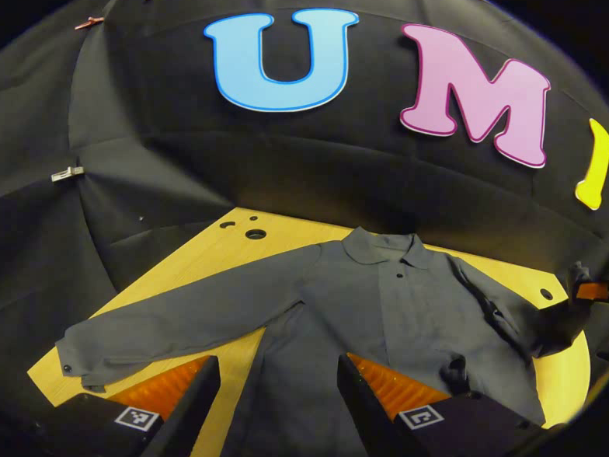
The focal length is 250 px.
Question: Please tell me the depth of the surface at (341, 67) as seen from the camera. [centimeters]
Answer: Approximately 38.2 centimeters.

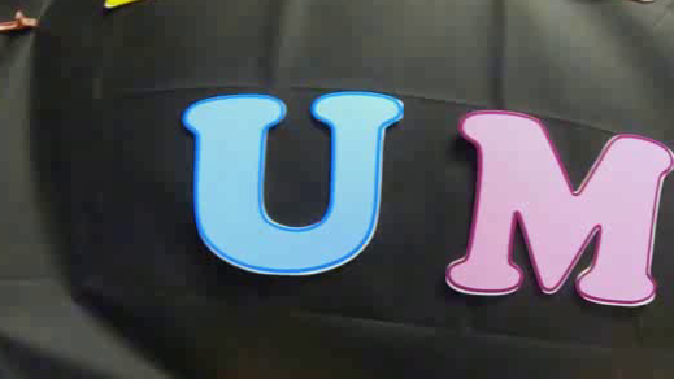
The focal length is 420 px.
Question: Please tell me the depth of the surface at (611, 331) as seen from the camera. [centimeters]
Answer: Approximately 52.3 centimeters.

